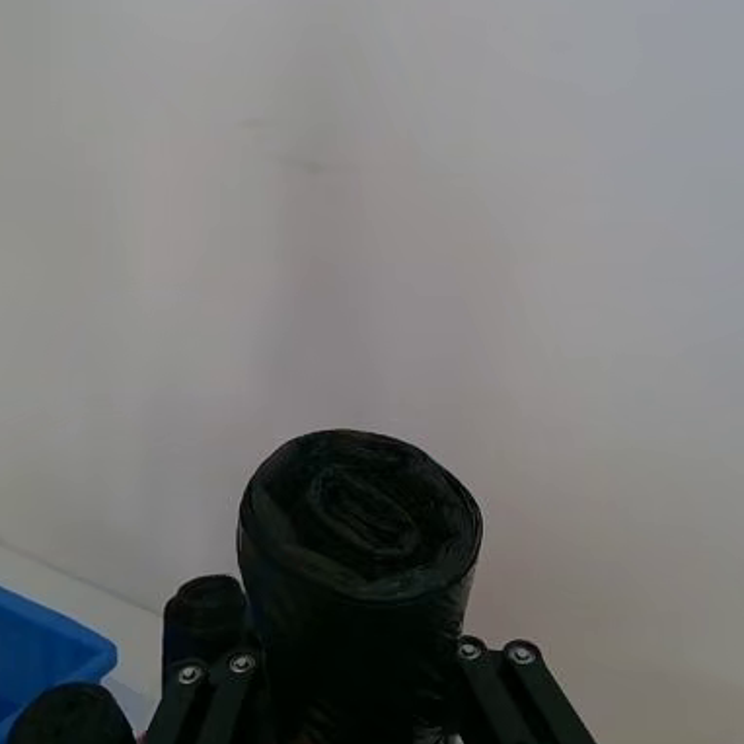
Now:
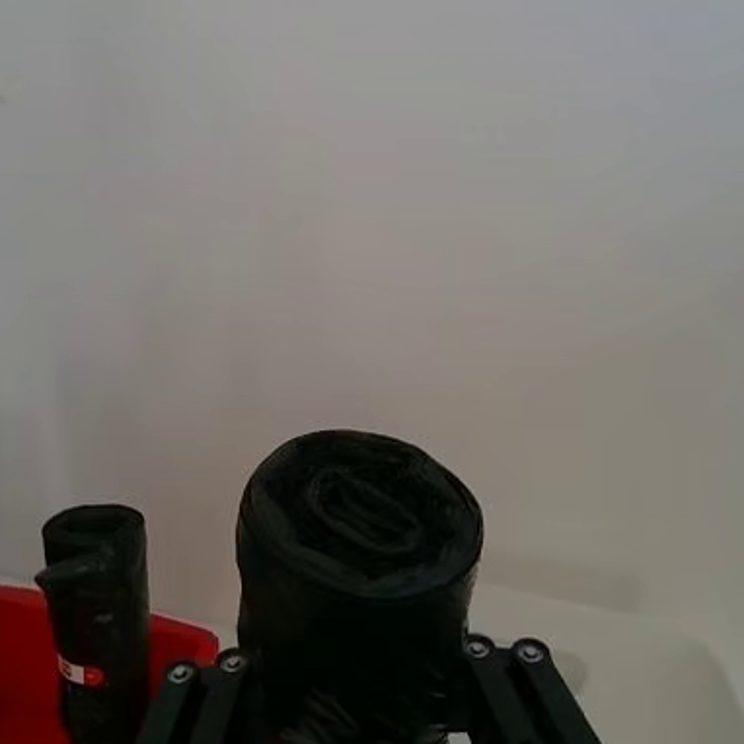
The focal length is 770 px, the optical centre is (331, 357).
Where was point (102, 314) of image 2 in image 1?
[396, 399]
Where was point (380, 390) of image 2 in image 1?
[725, 519]
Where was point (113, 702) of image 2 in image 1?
out of view
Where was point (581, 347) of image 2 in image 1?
out of view
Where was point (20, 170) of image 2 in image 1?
[328, 243]
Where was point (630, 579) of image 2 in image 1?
out of view
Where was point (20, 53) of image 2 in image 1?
[343, 125]
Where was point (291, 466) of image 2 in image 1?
on the gripper
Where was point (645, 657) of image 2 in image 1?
out of view
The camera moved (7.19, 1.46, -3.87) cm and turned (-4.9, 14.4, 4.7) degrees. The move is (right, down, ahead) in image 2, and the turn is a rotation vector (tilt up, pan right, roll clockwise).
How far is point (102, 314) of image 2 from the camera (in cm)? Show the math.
Match in image 1: (396, 399)
Lens distortion: small
Without the rotation = (396, 399) rotated by (4.9, -14.4, -4.7) degrees = (202, 335)
Shift in x = 202 - 102 = 100 px
Pixels from centre = 202 - 331 = -129 px
Depth = (focal length * move right - pixels from centre * move ahead) / shift = (770 * 7.19 - (-129) * (-3.87)) / 100 = (5536.3 - 499.23) / 100 = 5037.07 / 100 = 50.4 cm
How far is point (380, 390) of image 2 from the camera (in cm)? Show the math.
Match in image 1: (725, 519)
Lens distortion: small
Without the rotation = (725, 519) rotated by (4.9, -14.4, -4.7) degrees = (509, 418)
Shift in x = 509 - 380 = 129 px
Pixels from centre = 509 - 331 = 178 px
Depth = (focal length * move right - pixels from centre * move ahead) / shift = (770 * 7.19 - 178 * (-3.87)) / 129 = (5536.3 - (-688.86)) / 129 = 6225.16 / 129 = 48.3 cm
